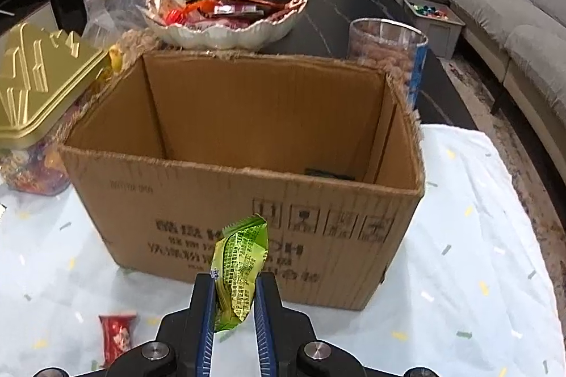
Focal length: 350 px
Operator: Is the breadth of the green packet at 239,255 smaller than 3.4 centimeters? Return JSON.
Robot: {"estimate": true}
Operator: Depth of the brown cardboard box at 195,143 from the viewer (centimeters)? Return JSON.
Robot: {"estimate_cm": 37.1}
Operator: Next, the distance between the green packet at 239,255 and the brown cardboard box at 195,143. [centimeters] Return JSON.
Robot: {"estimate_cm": 26.8}
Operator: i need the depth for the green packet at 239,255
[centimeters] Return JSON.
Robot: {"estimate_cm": 11.7}
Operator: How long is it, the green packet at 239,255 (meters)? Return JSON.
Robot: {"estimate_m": 0.041}
